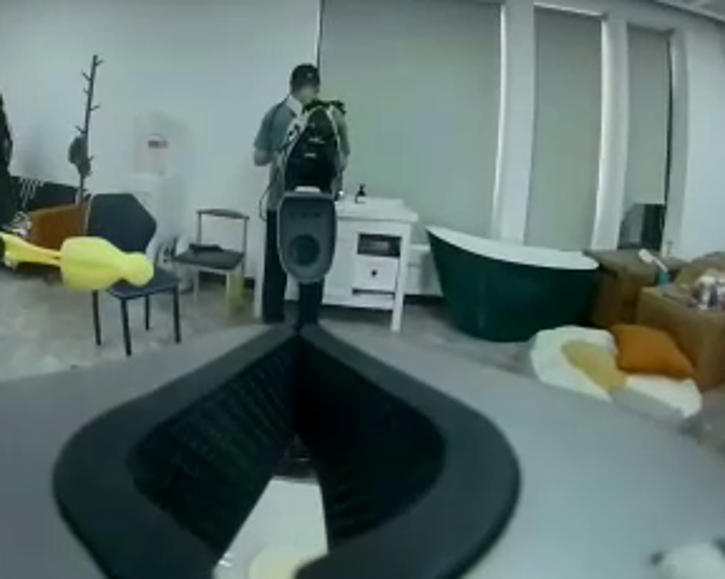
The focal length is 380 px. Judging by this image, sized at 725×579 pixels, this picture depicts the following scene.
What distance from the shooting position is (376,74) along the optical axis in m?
2.724

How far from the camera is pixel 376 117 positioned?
2.843 m

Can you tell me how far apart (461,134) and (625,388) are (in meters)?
2.157

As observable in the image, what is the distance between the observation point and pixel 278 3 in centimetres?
236.5

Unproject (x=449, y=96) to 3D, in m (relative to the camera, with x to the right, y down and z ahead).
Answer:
(0.764, -1.521, 2.829)

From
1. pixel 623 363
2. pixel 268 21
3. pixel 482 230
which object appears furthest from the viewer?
pixel 482 230

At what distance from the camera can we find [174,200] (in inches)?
111.28

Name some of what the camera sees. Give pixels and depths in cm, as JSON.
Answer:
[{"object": "brush", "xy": [76, 255], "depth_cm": 18.1}]

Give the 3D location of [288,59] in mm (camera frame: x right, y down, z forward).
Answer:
(-560, -1774, 2538)

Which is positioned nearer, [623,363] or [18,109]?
[623,363]

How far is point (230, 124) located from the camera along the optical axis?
2.662 m

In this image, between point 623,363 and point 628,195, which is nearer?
point 623,363

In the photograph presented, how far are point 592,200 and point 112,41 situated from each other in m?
4.534

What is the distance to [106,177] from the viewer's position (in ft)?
8.897

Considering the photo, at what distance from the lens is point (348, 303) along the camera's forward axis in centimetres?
268.4

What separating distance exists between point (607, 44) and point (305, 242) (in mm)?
3186

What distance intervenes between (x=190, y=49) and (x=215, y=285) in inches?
77.83

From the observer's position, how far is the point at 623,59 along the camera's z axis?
266.3cm
